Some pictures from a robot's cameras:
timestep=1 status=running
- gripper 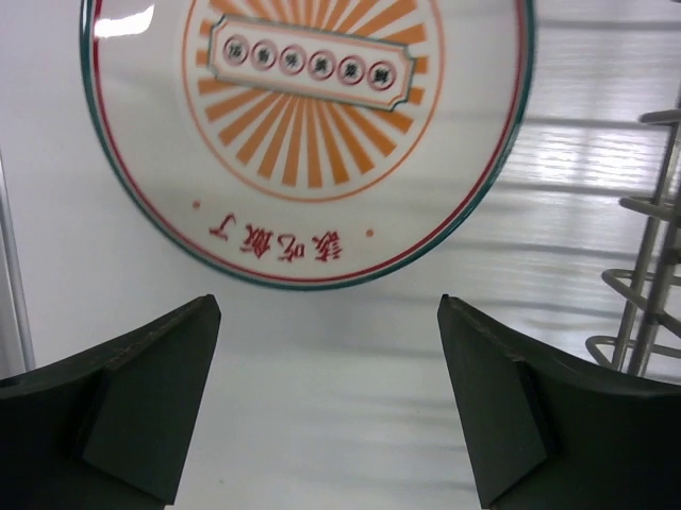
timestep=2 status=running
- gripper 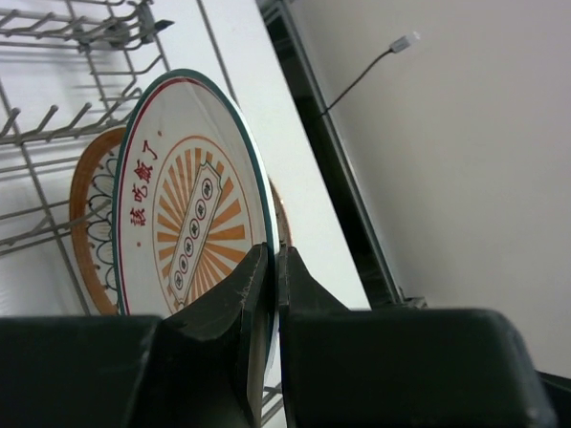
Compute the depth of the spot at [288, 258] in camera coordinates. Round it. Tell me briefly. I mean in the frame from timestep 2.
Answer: 13 centimetres, roughly.
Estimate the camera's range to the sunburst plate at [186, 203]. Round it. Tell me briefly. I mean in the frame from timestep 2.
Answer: Somewhere near 20 centimetres.
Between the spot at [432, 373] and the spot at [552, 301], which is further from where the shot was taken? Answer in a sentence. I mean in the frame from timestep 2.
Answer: The spot at [552, 301], it's more distant.
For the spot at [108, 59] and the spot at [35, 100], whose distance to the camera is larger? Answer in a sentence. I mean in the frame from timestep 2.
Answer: The spot at [108, 59] is further.
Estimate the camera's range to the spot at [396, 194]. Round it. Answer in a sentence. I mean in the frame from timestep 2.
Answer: I'd say 84 centimetres.
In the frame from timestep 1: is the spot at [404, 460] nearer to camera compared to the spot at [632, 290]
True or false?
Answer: false
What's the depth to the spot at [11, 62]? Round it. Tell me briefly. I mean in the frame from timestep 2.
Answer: Depth: 36 centimetres.
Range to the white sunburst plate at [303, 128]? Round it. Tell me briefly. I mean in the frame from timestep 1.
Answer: 20 centimetres from the camera.
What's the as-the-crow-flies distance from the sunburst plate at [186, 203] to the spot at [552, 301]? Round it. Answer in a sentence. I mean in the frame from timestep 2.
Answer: I'd say 79 centimetres.
